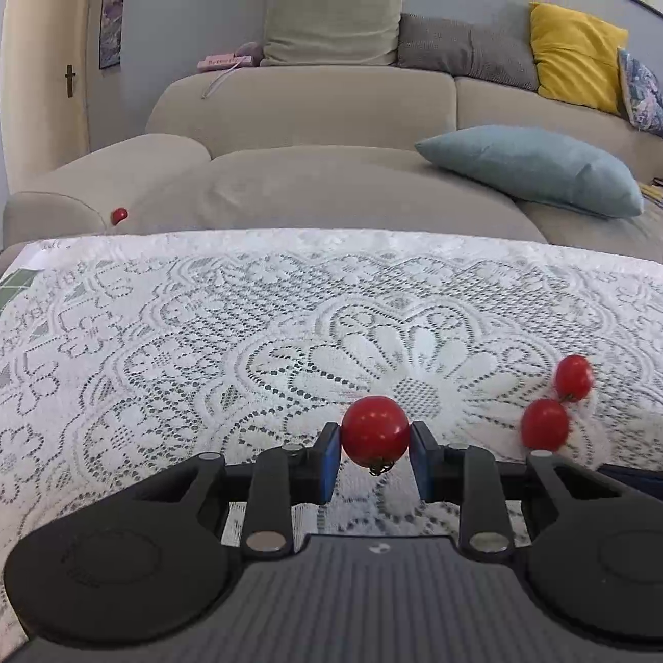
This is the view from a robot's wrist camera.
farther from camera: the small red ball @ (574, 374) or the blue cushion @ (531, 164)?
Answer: The blue cushion is deeper.
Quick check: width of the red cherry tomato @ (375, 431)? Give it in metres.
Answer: My estimate is 0.028 metres.
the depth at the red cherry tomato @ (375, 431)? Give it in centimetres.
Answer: 14.0 centimetres or so.
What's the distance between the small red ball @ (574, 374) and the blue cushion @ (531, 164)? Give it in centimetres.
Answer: 53.2 centimetres or so.
